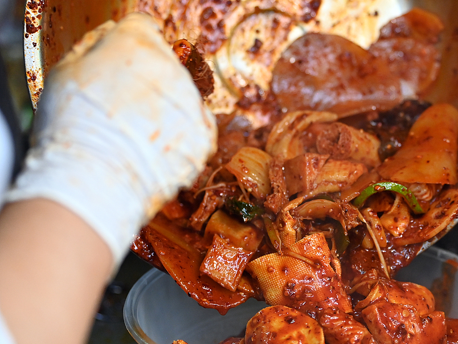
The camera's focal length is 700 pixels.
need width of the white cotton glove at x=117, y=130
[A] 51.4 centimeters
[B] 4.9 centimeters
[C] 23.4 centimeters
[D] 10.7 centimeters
D
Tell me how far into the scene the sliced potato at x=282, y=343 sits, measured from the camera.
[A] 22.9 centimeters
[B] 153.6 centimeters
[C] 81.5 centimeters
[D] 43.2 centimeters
D
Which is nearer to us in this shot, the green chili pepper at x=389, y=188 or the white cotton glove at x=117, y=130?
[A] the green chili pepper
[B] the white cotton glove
B
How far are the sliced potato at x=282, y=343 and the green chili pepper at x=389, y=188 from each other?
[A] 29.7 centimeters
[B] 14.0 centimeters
B
